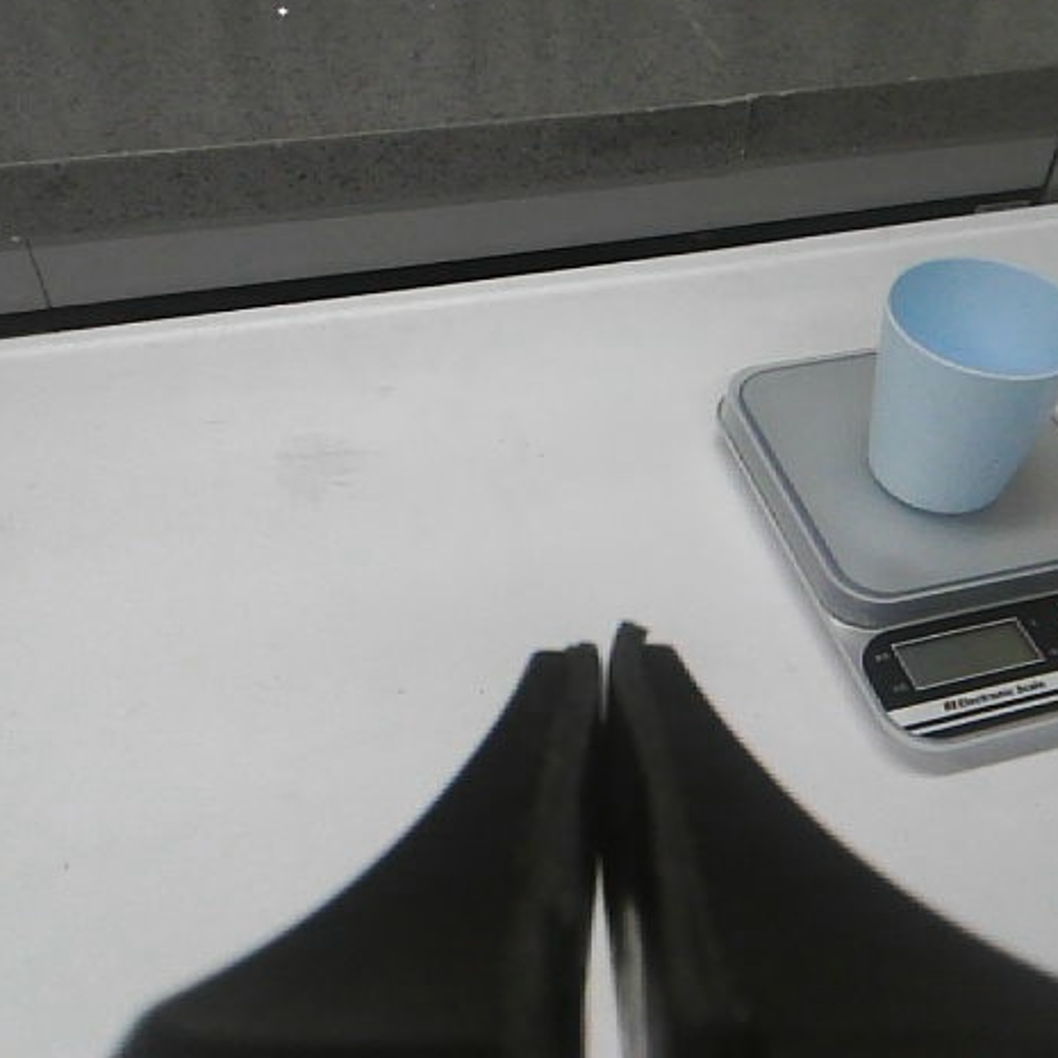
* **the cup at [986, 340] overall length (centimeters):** 10.0
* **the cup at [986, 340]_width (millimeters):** 68
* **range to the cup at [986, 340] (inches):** 18.0
